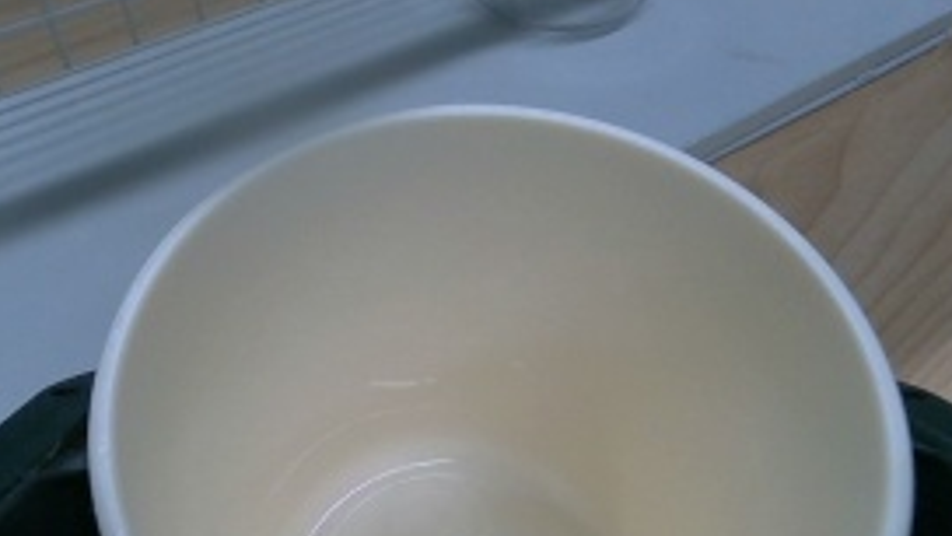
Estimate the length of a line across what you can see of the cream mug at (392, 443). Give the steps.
True size: about 7.8 cm
Edge pixels: (92, 443), (908, 443)
Size in the image = 908 - 92 = 816 px
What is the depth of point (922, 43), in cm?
27.8
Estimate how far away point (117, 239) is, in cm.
21.1
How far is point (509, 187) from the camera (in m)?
0.100
